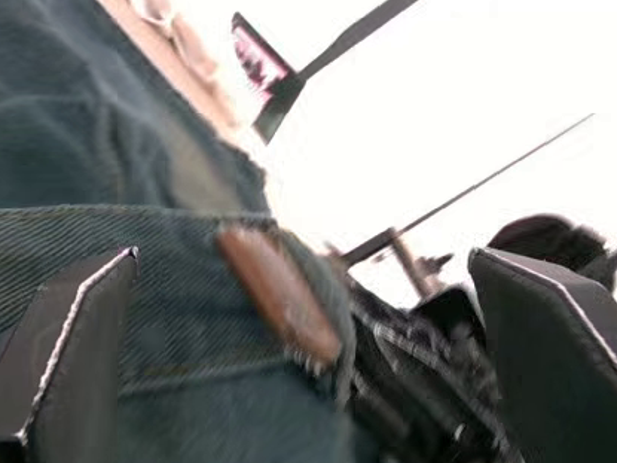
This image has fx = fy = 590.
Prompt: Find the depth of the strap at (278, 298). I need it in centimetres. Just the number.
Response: 13.8

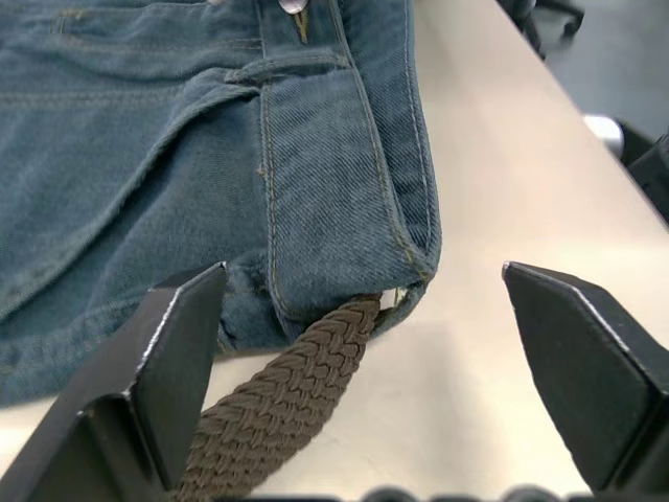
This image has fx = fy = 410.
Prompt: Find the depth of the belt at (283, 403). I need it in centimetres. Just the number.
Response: 9.9

